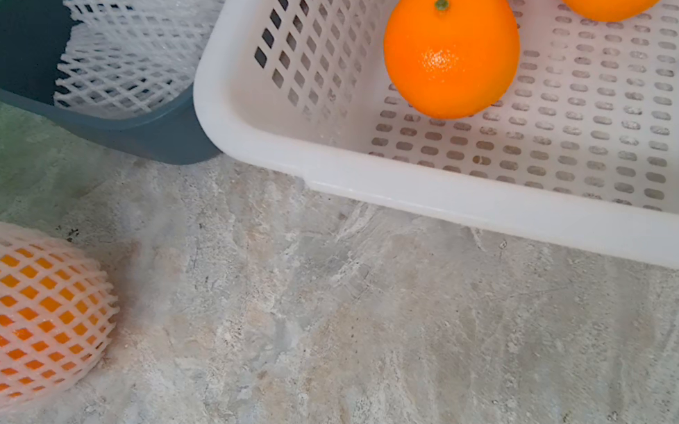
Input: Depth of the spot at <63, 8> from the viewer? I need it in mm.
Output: 351 millimetres
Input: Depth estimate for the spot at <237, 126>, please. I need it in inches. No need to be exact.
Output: 8 inches
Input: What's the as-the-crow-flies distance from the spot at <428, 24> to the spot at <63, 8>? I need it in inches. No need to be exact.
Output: 10 inches
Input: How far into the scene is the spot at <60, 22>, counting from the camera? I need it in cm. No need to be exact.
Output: 35 centimetres
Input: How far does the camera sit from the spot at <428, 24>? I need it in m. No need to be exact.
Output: 0.24 metres
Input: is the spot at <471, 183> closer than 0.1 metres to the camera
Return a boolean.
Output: false
